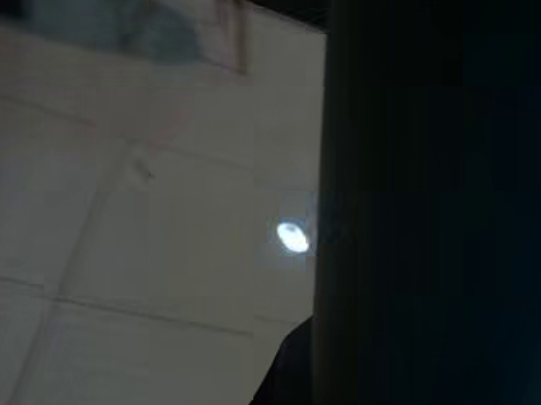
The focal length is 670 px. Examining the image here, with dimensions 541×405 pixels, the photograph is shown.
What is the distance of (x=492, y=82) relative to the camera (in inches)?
1.74

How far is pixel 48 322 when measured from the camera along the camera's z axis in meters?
1.015

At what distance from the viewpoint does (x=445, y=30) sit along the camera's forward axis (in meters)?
0.045

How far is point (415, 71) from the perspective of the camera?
0.153 ft

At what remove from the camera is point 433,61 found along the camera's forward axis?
46 millimetres

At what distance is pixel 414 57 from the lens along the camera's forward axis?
4.6 cm

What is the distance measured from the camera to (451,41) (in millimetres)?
45

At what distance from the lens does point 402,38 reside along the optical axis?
0.153 feet

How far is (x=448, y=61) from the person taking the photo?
0.045 meters
